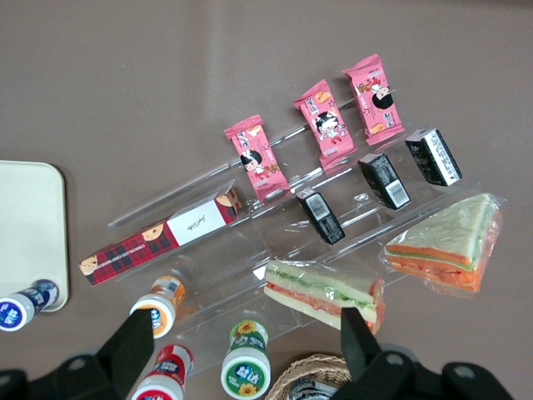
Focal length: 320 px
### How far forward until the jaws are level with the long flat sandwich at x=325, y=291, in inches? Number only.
7.4

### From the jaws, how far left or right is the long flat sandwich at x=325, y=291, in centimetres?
right: 6.9

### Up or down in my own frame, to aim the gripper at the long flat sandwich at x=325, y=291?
down

